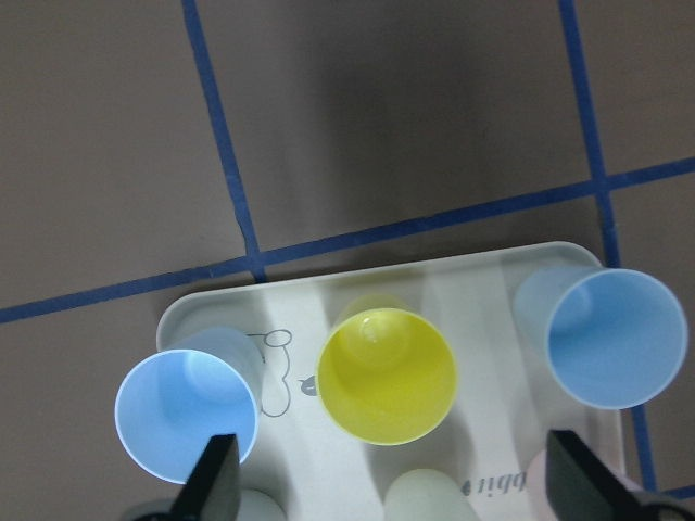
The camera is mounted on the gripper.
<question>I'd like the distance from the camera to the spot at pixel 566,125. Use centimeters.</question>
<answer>33 centimeters</answer>
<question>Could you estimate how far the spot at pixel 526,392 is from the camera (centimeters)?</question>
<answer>35 centimeters</answer>
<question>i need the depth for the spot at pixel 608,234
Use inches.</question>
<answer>14 inches</answer>
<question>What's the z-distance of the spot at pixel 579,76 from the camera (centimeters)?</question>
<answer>33 centimeters</answer>
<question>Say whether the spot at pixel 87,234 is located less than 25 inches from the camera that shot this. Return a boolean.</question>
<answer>True</answer>
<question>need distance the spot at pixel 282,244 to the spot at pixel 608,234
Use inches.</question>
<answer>9 inches</answer>
